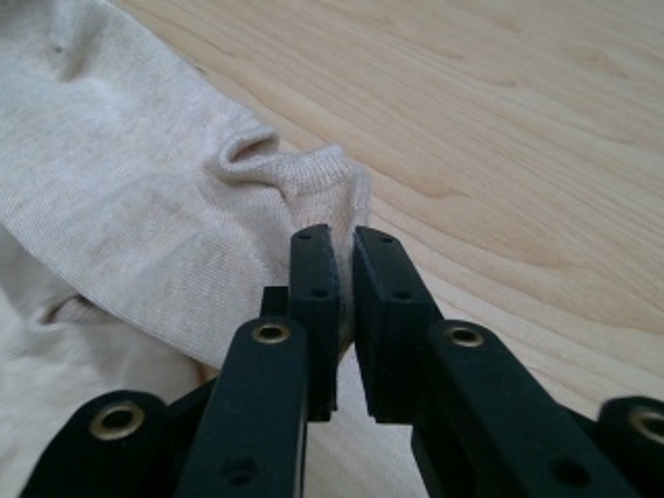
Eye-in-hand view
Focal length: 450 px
Q: distance from camera to point (x=455, y=48)? A rough figure will do. Use a full sentence.
A: Along the camera's viewing axis, point (x=455, y=48) is 0.26 meters out.
Q: Tell me the distance from the viewpoint to point (x=96, y=84). A rough figure will do. Use a full sentence.
A: The photo places point (x=96, y=84) at a depth of 0.14 meters.
Q: From this vantage point, how far off is point (x=586, y=79)? A rough figure will do. Use a full sentence.
A: Point (x=586, y=79) sits 0.26 meters from the camera.
Q: Where along the depth axis is point (x=335, y=283), counting from the camera? A rough figure will do. Use a full sentence.
A: From the viewpoint of this photo, point (x=335, y=283) is 0.08 meters away.
Q: So how far away from us is point (x=380, y=357) in this picture? A rough figure will do. Use a full sentence.
A: Point (x=380, y=357) is at a depth of 0.08 meters.
Q: Say how far point (x=96, y=84) is from point (x=588, y=156). A rough figure will do. Use a full sentence.
A: Measured in 3D, the distance from point (x=96, y=84) to point (x=588, y=156) is 0.22 meters.
Q: What's the depth of point (x=588, y=156) in this frame? A rough figure will do. Use a full sentence.
A: Point (x=588, y=156) is at a depth of 0.22 meters.
